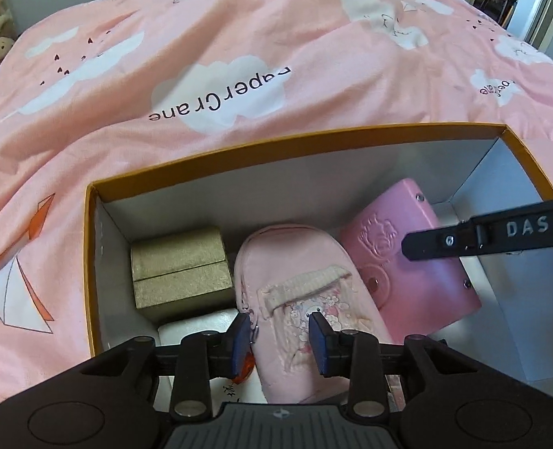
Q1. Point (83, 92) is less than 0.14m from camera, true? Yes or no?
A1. no

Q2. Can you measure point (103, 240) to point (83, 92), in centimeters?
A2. 21.4cm

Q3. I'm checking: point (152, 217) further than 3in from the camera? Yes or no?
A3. yes

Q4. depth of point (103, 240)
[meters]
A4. 0.128m

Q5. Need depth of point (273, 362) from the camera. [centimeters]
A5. 15.9cm

